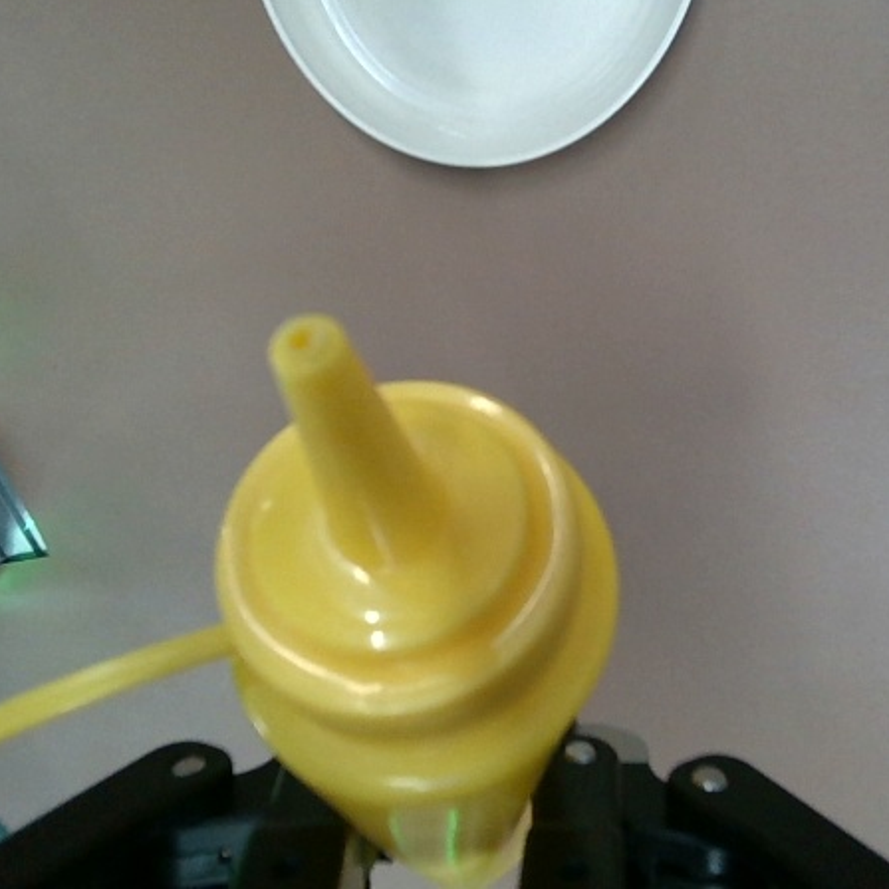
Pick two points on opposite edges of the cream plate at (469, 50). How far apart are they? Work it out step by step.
Actual size ≈ 16.8 cm
Edge pixels: (290, 51), (663, 51)
Apparent size = 663 - 290 = 373 px
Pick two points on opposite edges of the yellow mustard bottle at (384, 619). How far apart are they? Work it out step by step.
Actual size ≈ 5.3 cm
Edge pixels: (311, 784), (485, 397)
Apparent size = sqrt((485 - 311)^2 + (784 - 397)^2) = 424 px
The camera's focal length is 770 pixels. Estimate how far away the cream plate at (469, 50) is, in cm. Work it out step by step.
Depth = focal length * actual size / apparent size = 770 * 16.8 / 373 = 34.7 cm
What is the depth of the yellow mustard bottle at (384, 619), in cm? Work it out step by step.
Depth = focal length * actual size / apparent size = 770 * 5.3 / 424 = 9.6 cm
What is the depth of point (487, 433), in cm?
9.8
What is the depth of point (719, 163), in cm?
34.5
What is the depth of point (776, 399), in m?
0.381
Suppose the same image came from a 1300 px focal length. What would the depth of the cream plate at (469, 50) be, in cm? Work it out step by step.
Depth = focal length * actual size / apparent size = 1300 * 16.8 / 373 = 58.6 cm
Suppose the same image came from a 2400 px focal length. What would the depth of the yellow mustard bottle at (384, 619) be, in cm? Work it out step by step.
Depth = focal length * actual size / apparent size = 2400 * 5.3 / 424 = 30.0 cm
